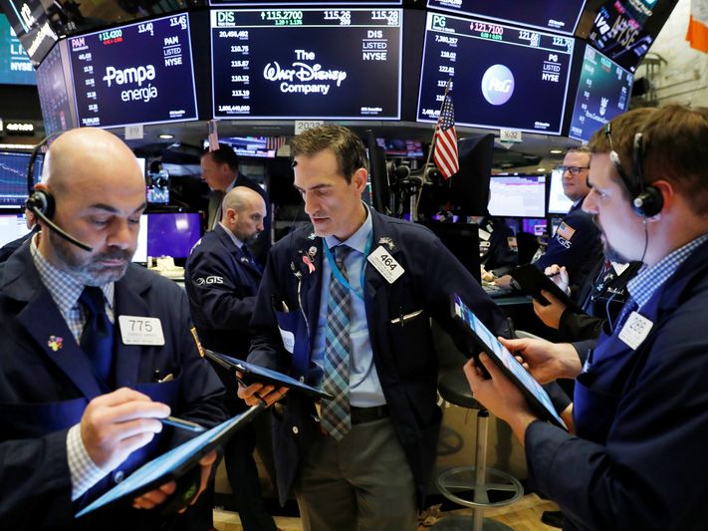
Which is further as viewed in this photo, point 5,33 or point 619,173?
point 5,33

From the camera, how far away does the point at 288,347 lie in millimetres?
2051

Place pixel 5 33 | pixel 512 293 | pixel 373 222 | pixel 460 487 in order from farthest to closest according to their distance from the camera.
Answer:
pixel 5 33 → pixel 512 293 → pixel 460 487 → pixel 373 222

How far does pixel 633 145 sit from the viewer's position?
1.16 metres

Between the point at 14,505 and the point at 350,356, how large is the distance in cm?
112

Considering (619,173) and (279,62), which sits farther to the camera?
(279,62)

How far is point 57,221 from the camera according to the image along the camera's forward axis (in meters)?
1.23

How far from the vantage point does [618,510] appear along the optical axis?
0.97m

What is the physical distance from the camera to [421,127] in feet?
13.4

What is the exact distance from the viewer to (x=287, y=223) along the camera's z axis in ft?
15.0

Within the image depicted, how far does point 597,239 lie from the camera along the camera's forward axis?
3.21 meters

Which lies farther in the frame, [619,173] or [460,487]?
[460,487]

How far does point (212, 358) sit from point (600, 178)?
4.07 feet

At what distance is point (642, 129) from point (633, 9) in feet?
15.2

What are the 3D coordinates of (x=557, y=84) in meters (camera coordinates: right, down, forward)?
(1.76, -1.57, 4.37)

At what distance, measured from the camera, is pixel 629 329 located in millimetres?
1155

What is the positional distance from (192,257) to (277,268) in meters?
1.24

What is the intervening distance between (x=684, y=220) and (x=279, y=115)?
322 centimetres

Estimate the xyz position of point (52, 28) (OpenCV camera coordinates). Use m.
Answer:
(-2.66, -2.09, 4.41)

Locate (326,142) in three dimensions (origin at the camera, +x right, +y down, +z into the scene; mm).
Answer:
(-108, -471, 1928)

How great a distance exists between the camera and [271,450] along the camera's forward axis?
10.2 feet

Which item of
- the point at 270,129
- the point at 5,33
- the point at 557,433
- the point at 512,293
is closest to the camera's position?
the point at 557,433

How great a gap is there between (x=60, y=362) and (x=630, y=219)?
4.55ft
